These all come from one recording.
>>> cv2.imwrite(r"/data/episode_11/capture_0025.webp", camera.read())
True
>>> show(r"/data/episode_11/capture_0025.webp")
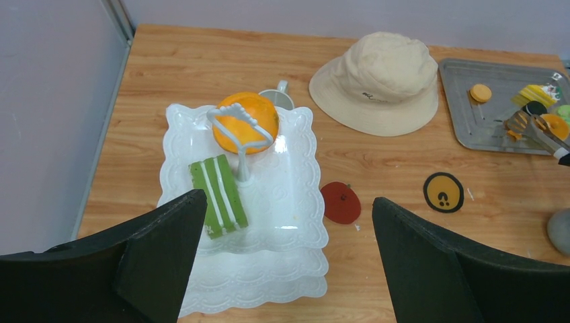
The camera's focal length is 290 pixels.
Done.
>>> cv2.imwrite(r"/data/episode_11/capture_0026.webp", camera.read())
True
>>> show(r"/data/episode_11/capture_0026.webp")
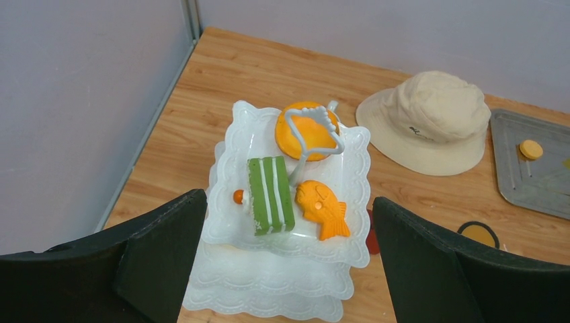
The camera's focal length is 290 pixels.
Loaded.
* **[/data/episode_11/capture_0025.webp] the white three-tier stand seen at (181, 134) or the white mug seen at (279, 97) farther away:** white mug
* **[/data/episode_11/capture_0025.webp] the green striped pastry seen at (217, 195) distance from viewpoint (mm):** 239
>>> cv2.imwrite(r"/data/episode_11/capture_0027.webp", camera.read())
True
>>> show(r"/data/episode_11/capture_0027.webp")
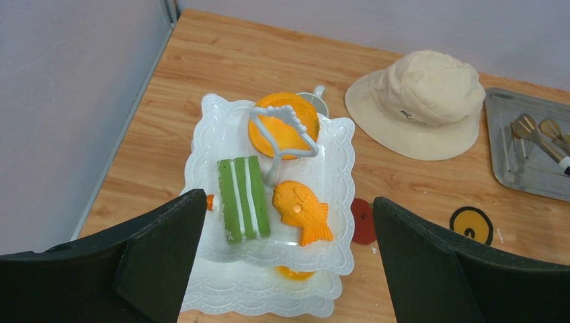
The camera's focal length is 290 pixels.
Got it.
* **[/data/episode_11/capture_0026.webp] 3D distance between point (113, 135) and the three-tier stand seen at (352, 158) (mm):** 442
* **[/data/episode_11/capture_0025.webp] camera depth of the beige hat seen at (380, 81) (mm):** 543
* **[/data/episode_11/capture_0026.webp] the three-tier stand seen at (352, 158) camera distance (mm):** 299
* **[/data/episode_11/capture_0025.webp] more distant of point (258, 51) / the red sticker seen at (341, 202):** point (258, 51)
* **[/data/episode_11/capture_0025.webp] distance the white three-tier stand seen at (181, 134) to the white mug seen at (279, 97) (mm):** 285
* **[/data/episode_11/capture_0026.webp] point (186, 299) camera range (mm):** 430
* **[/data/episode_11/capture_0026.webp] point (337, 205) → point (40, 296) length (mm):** 229
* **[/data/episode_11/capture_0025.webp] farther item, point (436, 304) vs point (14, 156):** point (14, 156)
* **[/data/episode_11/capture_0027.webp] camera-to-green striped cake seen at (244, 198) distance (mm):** 221
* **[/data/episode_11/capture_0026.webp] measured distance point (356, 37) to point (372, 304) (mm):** 564
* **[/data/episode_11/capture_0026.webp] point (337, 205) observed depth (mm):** 264
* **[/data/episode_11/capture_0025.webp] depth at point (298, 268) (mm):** 360
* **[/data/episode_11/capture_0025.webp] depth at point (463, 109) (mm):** 670
